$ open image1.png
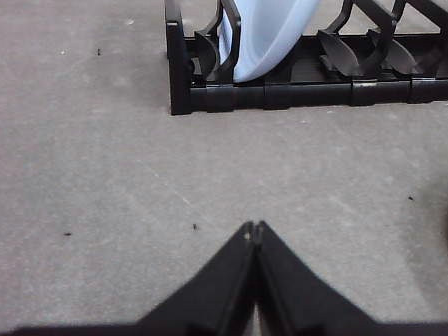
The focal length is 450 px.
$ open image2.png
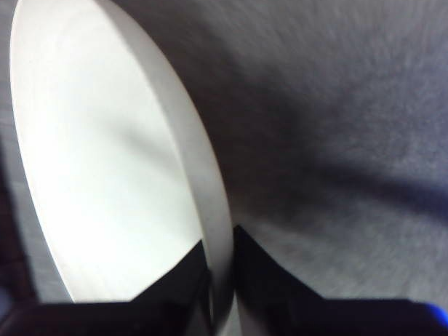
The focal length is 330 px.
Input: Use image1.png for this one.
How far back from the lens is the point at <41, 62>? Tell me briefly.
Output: About 438 mm from the camera.
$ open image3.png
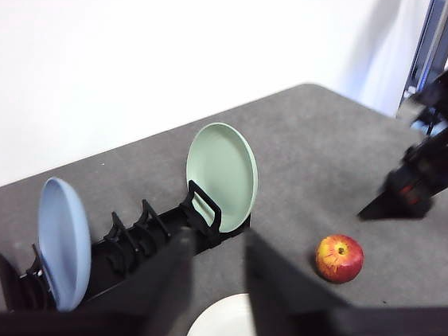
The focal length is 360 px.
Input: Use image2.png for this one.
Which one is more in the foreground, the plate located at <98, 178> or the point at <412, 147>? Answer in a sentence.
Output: The point at <412, 147> is nearer.
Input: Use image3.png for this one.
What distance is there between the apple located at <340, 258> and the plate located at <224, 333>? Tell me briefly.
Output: Roughly 209 mm.
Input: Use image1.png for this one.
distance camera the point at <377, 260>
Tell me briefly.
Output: Looks like 263 mm.
